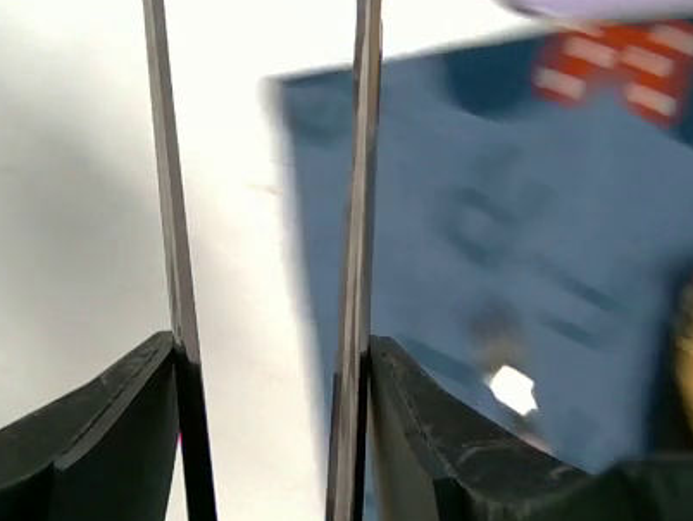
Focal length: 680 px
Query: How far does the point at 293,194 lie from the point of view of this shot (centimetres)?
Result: approx. 33.5 cm
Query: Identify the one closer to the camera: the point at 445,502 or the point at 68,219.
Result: the point at 445,502
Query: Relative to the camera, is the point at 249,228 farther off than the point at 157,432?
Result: yes
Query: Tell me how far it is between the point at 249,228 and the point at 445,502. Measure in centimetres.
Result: approx. 27.8 cm
